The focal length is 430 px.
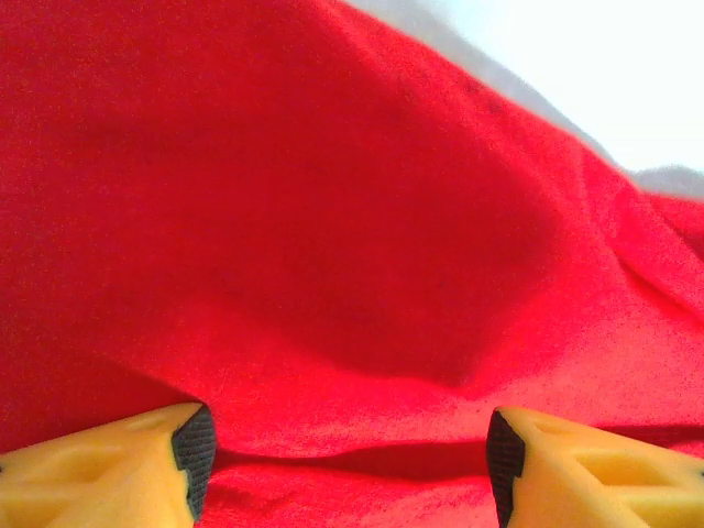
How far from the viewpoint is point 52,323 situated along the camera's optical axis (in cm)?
8.2

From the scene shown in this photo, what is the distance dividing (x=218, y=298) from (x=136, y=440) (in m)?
0.03

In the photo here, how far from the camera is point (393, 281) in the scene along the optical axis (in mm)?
100

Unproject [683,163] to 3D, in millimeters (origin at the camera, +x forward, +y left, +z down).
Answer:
(125, -99, -31)

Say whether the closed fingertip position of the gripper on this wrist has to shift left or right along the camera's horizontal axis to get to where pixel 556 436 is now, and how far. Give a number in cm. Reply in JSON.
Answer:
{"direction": "right", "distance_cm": 3.6}

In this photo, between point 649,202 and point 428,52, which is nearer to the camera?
point 428,52

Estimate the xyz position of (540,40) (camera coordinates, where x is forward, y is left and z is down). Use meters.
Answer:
(0.095, -0.043, -0.050)

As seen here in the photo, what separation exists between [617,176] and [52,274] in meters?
0.13

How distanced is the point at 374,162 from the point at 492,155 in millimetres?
27

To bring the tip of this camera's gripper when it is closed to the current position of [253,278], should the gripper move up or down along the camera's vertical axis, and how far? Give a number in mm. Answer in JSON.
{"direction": "up", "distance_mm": 32}

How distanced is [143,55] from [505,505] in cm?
10.8

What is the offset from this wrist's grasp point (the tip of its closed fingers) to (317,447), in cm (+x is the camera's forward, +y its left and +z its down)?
(0.9, 0.7, 0.8)

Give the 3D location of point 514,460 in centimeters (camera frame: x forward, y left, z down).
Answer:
(8.0, -3.2, 3.6)

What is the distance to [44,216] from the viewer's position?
0.08 metres

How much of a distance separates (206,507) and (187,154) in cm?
8.1

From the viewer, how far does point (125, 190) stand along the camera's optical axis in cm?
8.2

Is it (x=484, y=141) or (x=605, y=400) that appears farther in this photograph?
(x=605, y=400)

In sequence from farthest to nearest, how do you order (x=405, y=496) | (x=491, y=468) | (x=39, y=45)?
(x=405, y=496)
(x=491, y=468)
(x=39, y=45)

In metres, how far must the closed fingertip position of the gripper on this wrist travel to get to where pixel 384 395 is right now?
0.01

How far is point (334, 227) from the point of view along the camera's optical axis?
0.10 m

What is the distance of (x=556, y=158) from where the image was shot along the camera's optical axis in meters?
0.10

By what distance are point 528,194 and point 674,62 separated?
5.7 centimetres

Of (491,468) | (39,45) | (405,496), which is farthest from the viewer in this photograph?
(405,496)

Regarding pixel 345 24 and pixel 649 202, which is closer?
pixel 345 24

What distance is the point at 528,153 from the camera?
10.1cm

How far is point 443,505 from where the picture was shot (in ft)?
0.39

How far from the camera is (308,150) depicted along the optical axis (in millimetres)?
90
